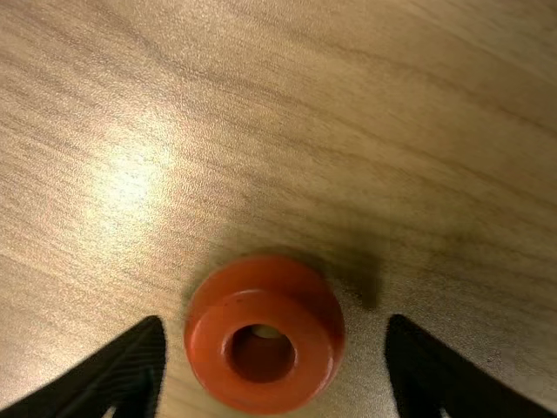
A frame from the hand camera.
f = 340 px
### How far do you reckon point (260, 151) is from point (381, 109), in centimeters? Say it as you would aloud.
Three centimetres

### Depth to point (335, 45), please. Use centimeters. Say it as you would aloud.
Eight centimetres

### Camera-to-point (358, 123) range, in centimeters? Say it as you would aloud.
Nine centimetres

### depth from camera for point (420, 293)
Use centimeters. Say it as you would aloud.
Ten centimetres

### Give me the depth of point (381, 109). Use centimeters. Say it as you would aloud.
Nine centimetres

